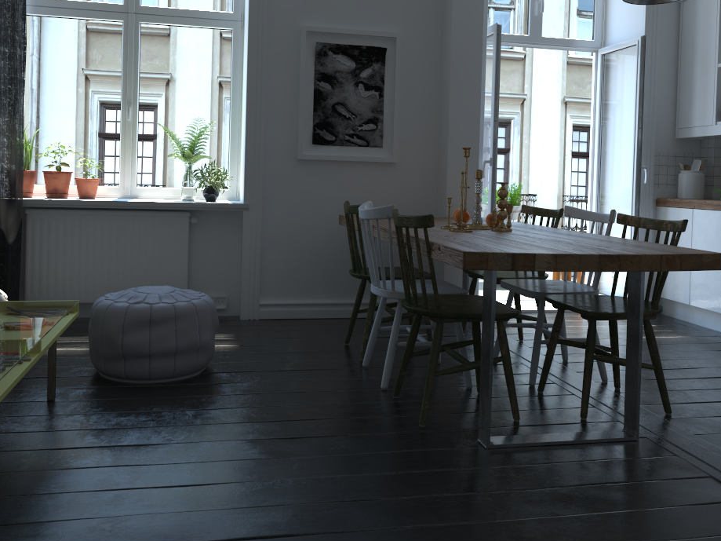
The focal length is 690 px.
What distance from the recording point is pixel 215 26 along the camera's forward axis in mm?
4792

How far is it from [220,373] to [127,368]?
441 millimetres

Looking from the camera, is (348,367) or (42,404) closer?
(42,404)

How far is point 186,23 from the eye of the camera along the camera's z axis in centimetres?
474

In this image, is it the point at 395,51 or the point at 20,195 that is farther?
the point at 395,51

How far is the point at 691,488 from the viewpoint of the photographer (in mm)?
2307

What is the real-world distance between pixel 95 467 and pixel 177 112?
3112 mm

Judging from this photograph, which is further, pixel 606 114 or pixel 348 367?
pixel 606 114

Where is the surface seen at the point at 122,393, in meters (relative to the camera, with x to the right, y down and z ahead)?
(-1.03, 0.53, 3.04)

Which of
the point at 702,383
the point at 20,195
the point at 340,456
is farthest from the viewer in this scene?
the point at 20,195

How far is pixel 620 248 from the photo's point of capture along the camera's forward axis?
270cm

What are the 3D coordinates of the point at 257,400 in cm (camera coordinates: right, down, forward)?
(-44, 55, 300)

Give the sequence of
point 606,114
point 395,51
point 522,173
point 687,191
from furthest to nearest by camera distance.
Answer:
1. point 606,114
2. point 522,173
3. point 687,191
4. point 395,51

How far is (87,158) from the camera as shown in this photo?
15.6 ft

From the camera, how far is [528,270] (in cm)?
241

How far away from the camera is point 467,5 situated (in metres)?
4.49

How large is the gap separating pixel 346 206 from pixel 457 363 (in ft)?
3.34

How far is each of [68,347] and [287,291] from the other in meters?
1.45

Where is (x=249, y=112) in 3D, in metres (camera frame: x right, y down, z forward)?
(-0.73, -1.03, 4.44)

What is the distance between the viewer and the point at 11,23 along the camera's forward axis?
13.0 ft

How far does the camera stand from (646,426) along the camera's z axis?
2841mm

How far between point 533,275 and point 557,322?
2.45 ft

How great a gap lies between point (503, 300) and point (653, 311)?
8.67 feet
